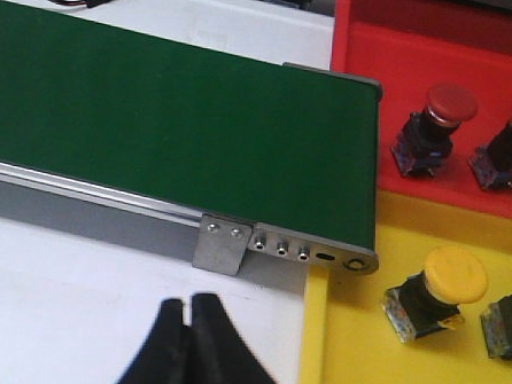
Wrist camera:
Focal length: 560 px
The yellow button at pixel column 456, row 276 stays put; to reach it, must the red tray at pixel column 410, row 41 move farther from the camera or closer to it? Closer.
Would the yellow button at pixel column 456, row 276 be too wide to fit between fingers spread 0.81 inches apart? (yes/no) Yes.
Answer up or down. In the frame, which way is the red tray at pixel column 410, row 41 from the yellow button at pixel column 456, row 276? Up.
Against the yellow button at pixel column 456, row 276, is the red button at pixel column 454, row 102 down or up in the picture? Up.
